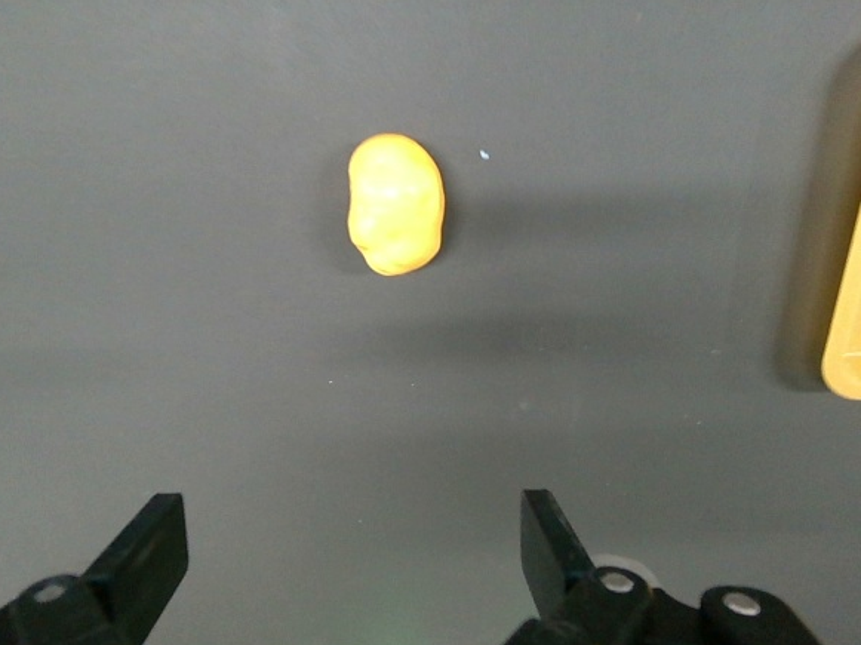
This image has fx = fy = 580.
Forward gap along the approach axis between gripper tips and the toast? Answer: toast not found
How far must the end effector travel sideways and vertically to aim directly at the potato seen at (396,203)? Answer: right by 1.3 cm; up by 11.3 cm
